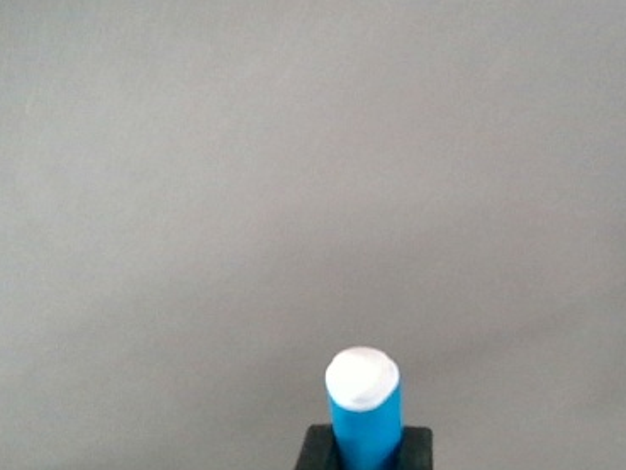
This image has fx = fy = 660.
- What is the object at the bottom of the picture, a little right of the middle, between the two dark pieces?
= It is a blue cylinder with a white rounded end.
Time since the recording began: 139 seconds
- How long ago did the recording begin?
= 139 seconds
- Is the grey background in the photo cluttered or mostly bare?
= Mostly bare
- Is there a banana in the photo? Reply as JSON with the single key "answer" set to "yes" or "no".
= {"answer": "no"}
- Range to pixel [426, 139]? Measure in centimeters. Round it. Digits only.
= 31
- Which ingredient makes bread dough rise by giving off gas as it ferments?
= Yeast
